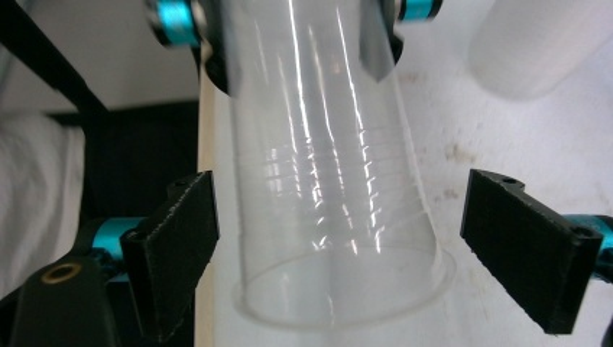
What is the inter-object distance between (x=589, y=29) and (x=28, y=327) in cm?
25.4

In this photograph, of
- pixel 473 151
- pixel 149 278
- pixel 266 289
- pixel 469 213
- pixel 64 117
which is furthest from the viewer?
pixel 64 117

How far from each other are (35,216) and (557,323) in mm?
405

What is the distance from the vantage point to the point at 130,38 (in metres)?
1.066

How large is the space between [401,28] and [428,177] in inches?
5.21

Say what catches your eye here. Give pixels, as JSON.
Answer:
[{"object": "cup", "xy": [326, 195]}]

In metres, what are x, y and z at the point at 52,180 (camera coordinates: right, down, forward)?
(-0.273, 0.006, 0.336)

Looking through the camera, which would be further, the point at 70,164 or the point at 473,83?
the point at 70,164

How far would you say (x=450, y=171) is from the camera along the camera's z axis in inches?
8.43

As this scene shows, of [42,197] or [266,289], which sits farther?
[42,197]

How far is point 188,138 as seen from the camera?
0.384 m

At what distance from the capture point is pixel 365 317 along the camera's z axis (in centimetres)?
18.6

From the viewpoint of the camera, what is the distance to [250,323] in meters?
0.190

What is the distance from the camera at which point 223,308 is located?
0.193 metres

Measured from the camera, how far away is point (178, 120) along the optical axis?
0.418 m

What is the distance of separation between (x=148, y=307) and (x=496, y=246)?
0.286ft

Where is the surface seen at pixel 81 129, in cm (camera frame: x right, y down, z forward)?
(-28.0, -5.6, 39.0)

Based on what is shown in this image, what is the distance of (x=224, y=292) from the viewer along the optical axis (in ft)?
0.645
